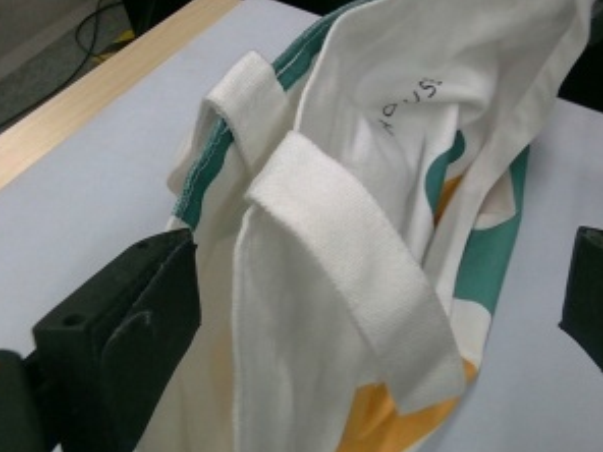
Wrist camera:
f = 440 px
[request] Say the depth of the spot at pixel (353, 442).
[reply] About 23.2 cm.
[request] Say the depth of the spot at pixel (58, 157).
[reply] About 38.9 cm.
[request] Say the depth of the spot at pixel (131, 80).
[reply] About 47.1 cm.
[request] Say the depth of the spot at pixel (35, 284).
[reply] About 32.3 cm.
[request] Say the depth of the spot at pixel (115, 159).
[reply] About 38.6 cm.
